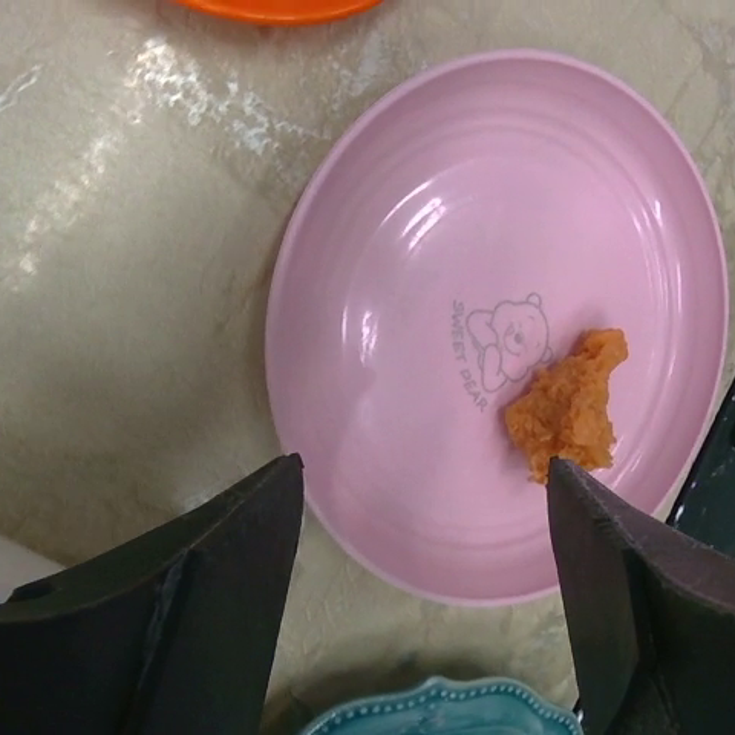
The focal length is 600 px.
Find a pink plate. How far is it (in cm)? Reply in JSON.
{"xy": [512, 205], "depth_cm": 23.1}
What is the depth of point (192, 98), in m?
0.175
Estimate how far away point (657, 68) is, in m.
0.259
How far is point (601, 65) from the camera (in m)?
0.244
